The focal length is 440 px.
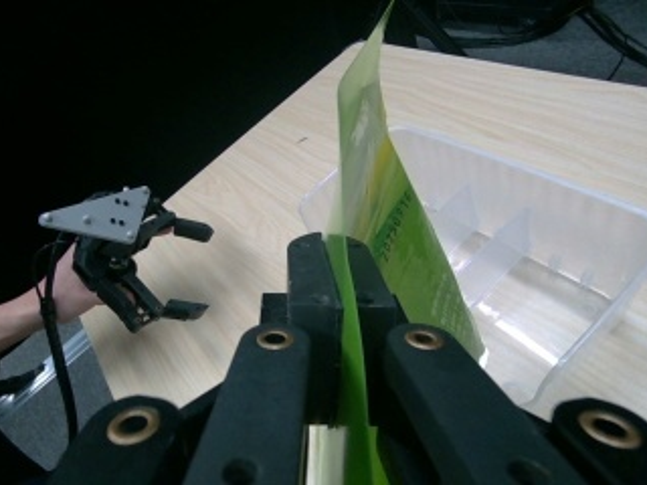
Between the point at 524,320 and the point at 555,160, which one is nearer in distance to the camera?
the point at 524,320

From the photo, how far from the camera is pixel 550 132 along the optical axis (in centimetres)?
47.4

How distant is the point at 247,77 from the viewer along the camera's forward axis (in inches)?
46.15

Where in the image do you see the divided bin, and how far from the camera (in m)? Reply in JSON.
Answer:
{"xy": [567, 265], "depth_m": 0.361}

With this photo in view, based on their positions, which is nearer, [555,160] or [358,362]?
[358,362]

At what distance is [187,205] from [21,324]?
27.0 centimetres

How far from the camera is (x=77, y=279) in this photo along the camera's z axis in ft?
1.29

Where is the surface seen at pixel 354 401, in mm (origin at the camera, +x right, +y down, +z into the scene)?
(5, 28, 77)

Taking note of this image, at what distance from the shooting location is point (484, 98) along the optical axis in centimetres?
54.4

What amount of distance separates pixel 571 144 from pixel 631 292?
0.767 ft

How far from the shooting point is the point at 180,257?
0.55 metres

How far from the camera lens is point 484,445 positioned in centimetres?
5.2

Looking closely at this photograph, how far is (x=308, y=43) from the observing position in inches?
49.18

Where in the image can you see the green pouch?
[383,213]

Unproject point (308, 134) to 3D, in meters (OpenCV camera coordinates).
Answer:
(-0.022, -0.152, 0.618)

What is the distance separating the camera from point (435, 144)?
1.279 feet

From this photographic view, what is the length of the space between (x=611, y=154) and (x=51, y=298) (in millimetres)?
540

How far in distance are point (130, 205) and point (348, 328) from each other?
1.099 ft

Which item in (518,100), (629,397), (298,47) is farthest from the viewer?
(298,47)
